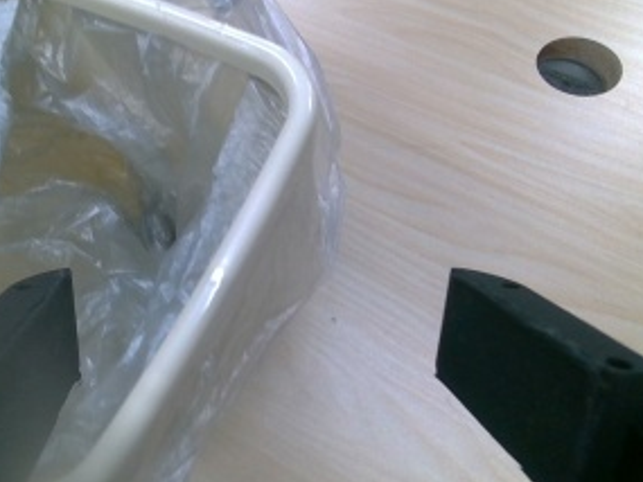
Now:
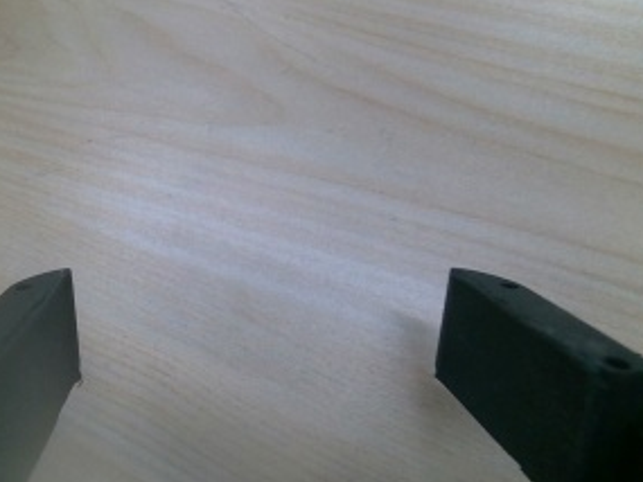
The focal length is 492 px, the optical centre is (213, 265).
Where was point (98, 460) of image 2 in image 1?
out of view
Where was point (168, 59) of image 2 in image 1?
[414, 440]
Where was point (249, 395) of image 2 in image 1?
out of view
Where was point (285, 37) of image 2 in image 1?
[492, 447]
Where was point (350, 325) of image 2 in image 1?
out of view
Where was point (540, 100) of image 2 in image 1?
out of view
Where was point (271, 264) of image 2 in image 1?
out of view
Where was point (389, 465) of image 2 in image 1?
out of view
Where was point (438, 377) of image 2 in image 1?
on the gripper
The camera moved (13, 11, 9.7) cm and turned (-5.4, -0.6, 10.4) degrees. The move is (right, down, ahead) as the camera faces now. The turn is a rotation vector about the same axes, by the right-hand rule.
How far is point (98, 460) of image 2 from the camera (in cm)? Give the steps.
Match in image 1: out of view, so can't triangulate
Depth by eye: about 12.4 cm
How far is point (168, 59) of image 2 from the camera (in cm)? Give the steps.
Match in image 1: (414, 440)
Lens distortion: small
With the camera's turn undone = (414, 440) rotated by (5.4, 0.6, -10.4) degrees = (439, 352)
Disparity in y = 352 - 59 = 293 px
Pixels from centre = 352 - 265 = 87 px
Depth = (focal length * move down - pixels from centre * move ahead) / disparity = (492 * 11 - 87 * 9.7) / 293 = (5412 - 843.9) / 293 = 4568.1 / 293 = 15.6 cm
